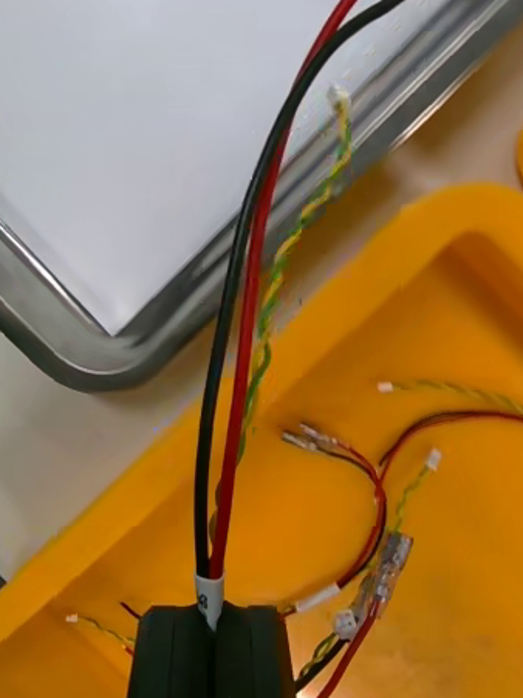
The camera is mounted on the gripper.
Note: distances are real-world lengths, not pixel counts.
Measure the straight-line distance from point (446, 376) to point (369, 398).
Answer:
About 3.3 cm.
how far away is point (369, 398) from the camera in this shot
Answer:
About 27.0 cm.
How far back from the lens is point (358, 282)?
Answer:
About 19.3 cm.
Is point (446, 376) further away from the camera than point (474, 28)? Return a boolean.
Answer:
True
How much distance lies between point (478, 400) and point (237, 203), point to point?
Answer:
About 13.1 cm.
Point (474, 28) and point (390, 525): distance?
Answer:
About 20.4 cm.
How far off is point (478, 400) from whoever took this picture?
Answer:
About 26.6 cm.
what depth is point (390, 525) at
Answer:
About 28.5 cm.
